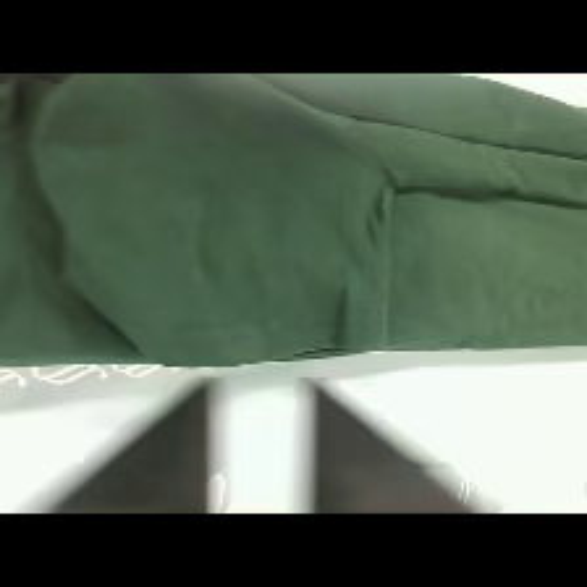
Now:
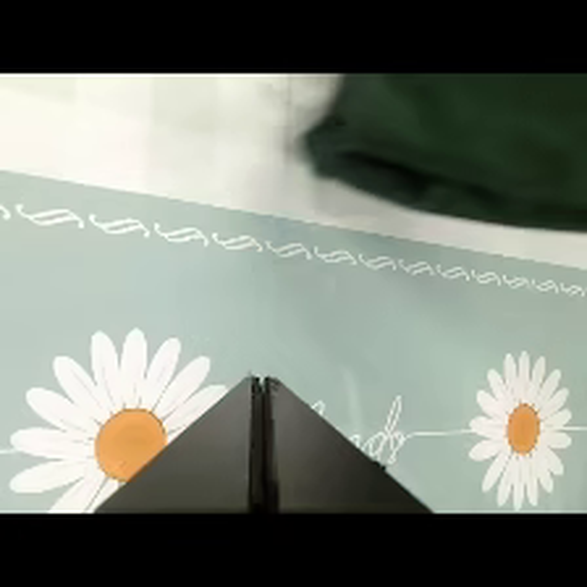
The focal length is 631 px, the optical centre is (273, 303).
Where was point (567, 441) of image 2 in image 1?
out of view
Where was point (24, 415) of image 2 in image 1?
out of view
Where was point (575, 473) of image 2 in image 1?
out of view
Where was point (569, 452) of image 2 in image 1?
out of view
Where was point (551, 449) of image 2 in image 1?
out of view
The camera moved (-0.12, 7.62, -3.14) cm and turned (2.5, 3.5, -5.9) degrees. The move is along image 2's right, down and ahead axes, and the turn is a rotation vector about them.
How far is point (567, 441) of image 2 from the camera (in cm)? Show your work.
Same point in image 1: out of view, so can't triangulate
Depth ≈ 51.2 cm
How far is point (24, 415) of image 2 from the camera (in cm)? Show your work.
Same point in image 1: out of view, so can't triangulate
Depth ≈ 29.8 cm
